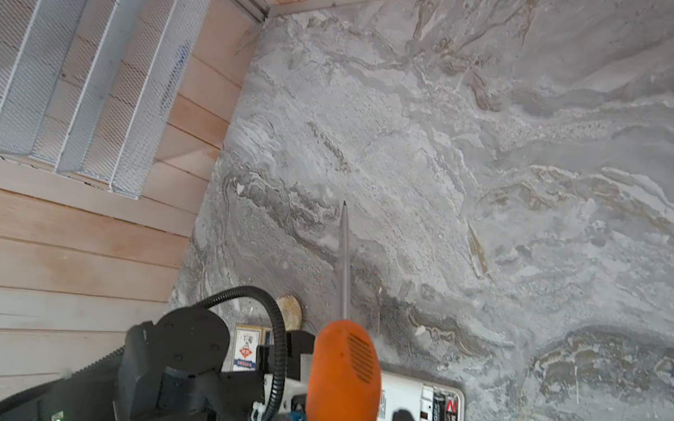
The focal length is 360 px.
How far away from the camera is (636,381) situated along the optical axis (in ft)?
0.861

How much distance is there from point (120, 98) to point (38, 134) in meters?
0.119

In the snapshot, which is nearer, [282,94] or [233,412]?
[233,412]

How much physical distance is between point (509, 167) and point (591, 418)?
209 mm

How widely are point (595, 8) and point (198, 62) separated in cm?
62.3

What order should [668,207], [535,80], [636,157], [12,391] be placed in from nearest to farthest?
[668,207]
[636,157]
[535,80]
[12,391]

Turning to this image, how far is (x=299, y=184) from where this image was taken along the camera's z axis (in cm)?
53.5

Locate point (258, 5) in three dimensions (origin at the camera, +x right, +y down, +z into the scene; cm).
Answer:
(-15.5, -37.2, 72.2)

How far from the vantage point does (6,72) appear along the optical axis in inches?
19.68

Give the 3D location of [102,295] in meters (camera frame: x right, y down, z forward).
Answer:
(-0.435, 0.148, 0.661)

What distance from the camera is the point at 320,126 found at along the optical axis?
21.26 inches

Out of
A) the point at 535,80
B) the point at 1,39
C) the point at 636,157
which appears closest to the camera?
the point at 636,157

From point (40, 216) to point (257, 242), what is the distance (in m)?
0.349

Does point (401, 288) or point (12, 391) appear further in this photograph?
point (12, 391)

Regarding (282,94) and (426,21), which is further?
(282,94)

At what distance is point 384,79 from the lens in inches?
19.07

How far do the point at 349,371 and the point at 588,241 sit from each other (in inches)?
11.57

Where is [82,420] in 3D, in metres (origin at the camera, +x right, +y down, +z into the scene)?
(-0.179, 0.139, 0.246)

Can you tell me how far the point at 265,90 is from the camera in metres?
0.649

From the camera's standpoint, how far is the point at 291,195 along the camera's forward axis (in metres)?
0.539

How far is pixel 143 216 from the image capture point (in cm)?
68.6

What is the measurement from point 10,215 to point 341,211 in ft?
1.651

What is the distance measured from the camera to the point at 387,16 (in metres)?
0.512
